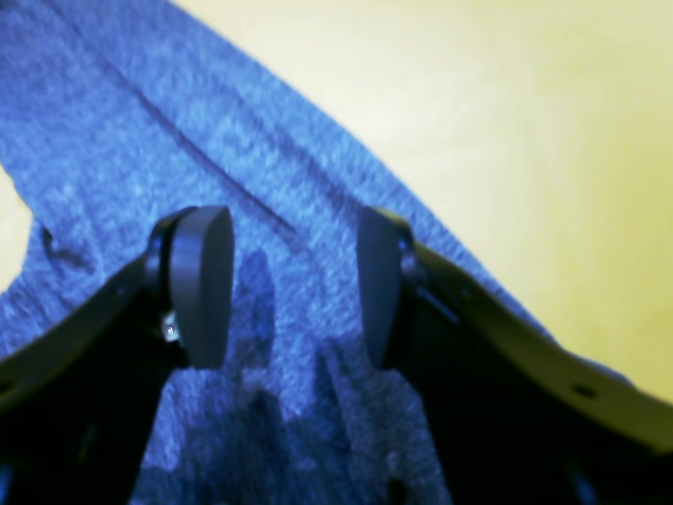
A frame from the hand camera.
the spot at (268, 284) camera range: 15.1 cm
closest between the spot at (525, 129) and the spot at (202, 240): the spot at (202, 240)
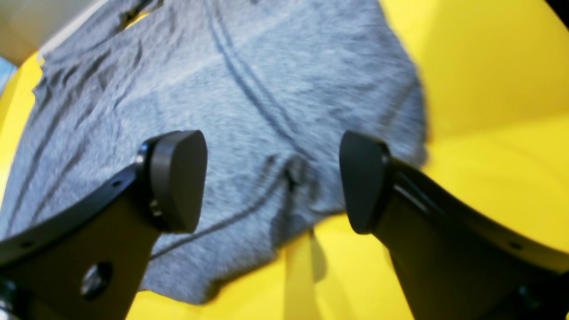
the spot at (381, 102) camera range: 21.1 cm
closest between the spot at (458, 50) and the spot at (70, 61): the spot at (458, 50)
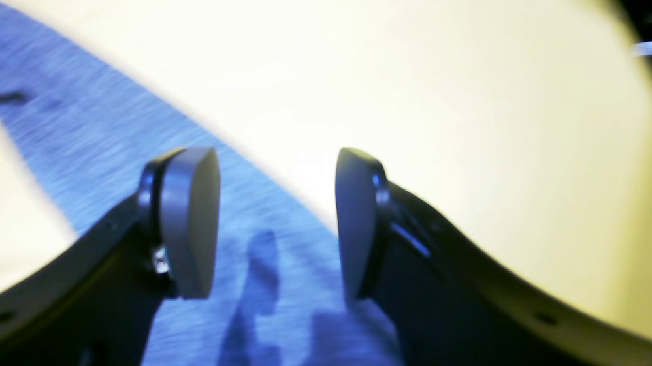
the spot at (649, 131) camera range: 24.6 cm
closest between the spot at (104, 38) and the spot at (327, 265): the spot at (327, 265)
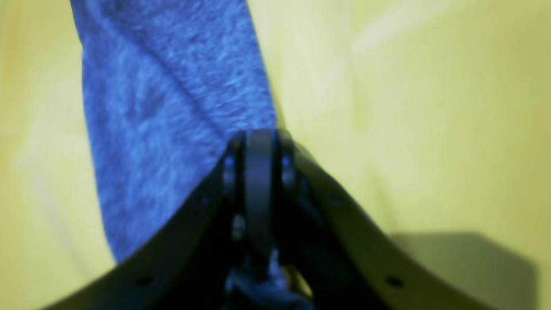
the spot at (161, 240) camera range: 7.2 cm
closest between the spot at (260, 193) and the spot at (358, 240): the spot at (358, 240)
